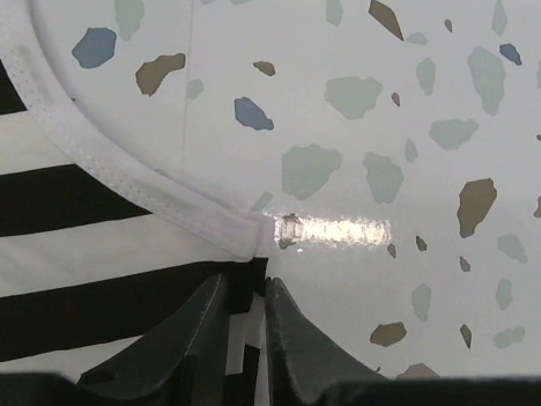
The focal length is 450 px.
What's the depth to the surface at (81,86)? roughly 15.0 cm
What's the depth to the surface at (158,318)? roughly 14.9 cm
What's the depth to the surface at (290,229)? roughly 15.9 cm
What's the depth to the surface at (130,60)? roughly 15.3 cm
